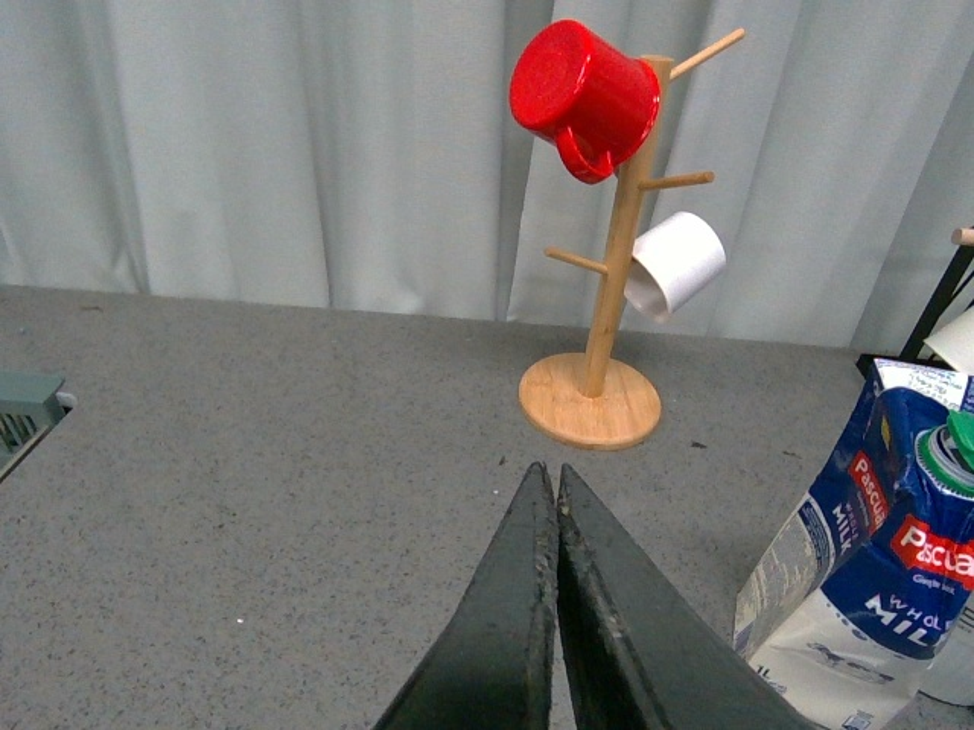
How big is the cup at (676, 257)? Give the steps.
Actual size ≈ 9.2 cm
Endpoints: (629, 298), (710, 228)
Apparent size = sqrt((710 - 629)^2 + (298 - 228)^2) = 107 px
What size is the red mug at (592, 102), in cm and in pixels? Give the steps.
Actual size ≈ 9.4 cm
Endpoints: (529, 42), (640, 147)
Apparent size = sqrt((640 - 529)^2 + (147 - 42)^2) = 153 px
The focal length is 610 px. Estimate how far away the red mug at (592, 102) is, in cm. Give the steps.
Distance from the camera = focal length * actual size / apparent size = 610 * 9.4 / 153 = 37.5 cm
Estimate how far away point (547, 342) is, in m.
0.646
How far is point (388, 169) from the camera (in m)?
0.590
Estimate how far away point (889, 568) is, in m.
0.248
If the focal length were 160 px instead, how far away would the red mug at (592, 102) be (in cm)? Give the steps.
Distance from the camera = focal length * actual size / apparent size = 160 * 9.4 / 153 = 9.8 cm
